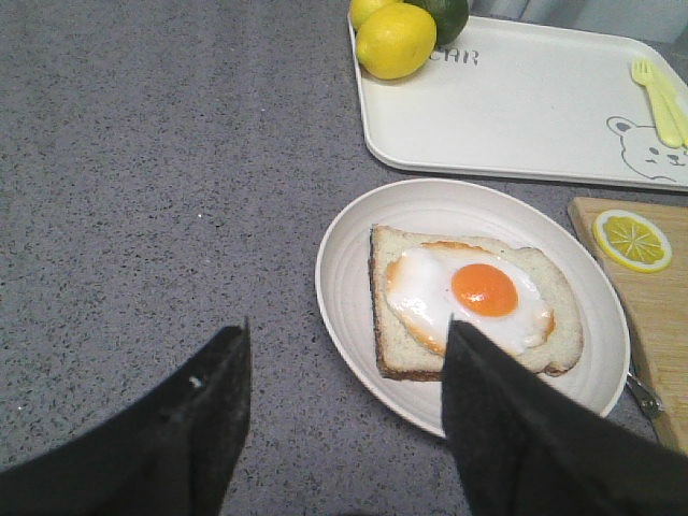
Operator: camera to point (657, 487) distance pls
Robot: 0.061 metres
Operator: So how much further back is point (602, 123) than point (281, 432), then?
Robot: 0.253 metres
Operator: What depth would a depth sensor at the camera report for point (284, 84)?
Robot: 0.483 metres
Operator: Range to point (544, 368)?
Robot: 0.317 metres
